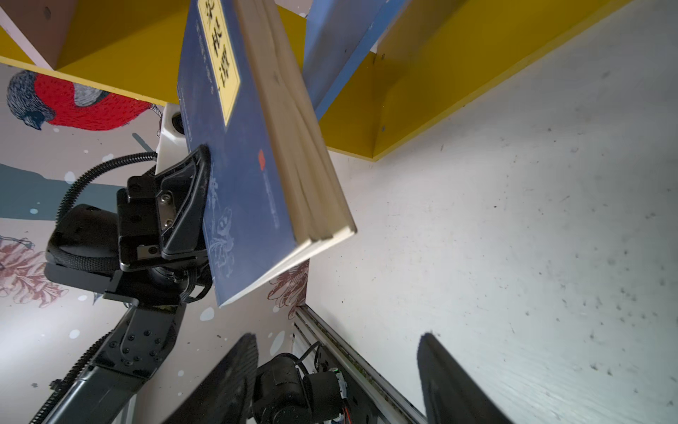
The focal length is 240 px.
From fingertips to the book located at (276, 209), what's the distance? A rough figure will do. Answer: About 55mm.
Looking at the image, is the yellow label located at (217, 39) situated on the gripper's left or right? Answer: Left.
How far must the end effector move forward until its tips are level with the yellow label located at (217, 39)? A rough figure will do. Answer: About 91mm.
